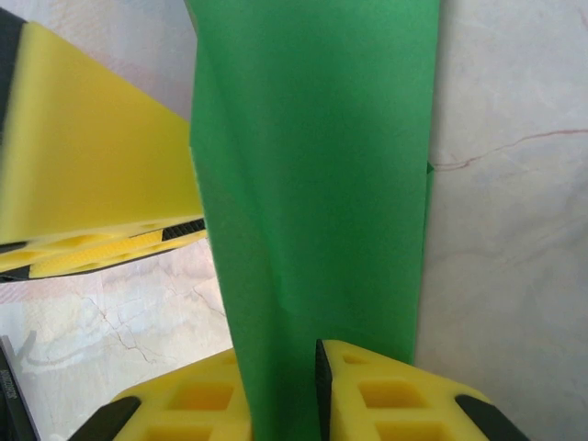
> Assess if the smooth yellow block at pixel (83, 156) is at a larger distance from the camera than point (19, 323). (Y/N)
N
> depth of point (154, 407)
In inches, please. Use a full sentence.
Point (154, 407) appears at a camera distance of 2.4 in.
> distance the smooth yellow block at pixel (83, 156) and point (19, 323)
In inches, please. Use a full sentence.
The real-world distance between the smooth yellow block at pixel (83, 156) and point (19, 323) is approximately 14.7 in.
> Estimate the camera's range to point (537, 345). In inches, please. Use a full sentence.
In camera coordinates, point (537, 345) has a depth of 2.6 in.
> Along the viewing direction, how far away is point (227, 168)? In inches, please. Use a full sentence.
The distance between the lens and point (227, 168) is 3.2 in.
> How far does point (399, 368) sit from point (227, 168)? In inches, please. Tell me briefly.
Straight-line distance, point (227, 168) to point (399, 368): 2.2 in.
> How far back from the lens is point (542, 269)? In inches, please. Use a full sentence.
The photo places point (542, 269) at a depth of 2.6 in.
